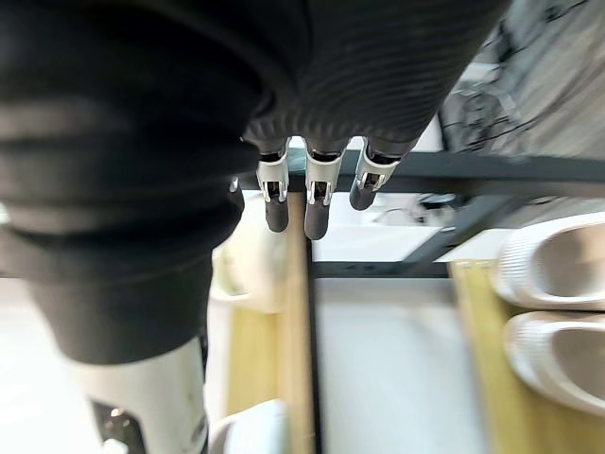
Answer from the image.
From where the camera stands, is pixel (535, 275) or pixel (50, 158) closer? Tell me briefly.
It looks like pixel (50, 158) is nearer.

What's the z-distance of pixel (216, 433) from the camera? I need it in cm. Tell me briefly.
19.0 cm.

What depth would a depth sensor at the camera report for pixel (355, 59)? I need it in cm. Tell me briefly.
5.0 cm.

